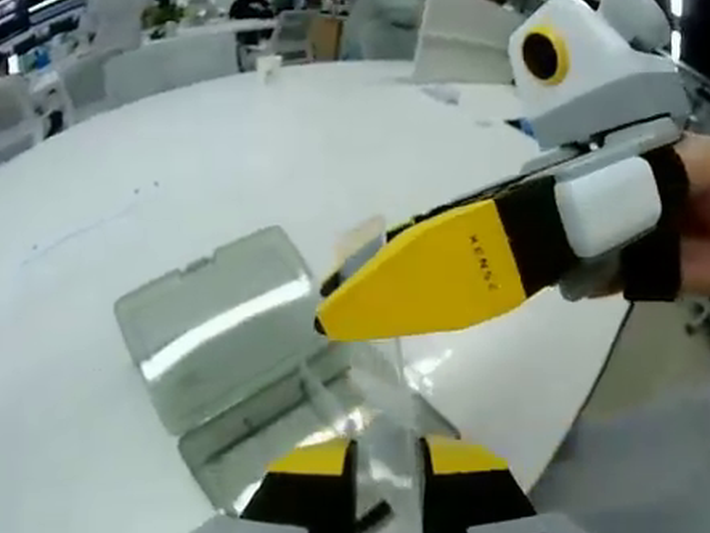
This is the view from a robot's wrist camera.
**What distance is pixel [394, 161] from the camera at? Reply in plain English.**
The camera is separated from pixel [394, 161] by 57.3 centimetres.

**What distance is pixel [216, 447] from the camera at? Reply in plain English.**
The camera is separated from pixel [216, 447] by 21.3 centimetres.

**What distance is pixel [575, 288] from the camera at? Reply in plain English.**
The camera is separated from pixel [575, 288] by 9.3 centimetres.

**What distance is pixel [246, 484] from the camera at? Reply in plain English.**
The camera is separated from pixel [246, 484] by 20.6 centimetres.

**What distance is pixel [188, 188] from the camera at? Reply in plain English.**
The camera is separated from pixel [188, 188] by 46.0 centimetres.

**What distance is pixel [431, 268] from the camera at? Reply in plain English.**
The camera is separated from pixel [431, 268] by 7.6 centimetres.

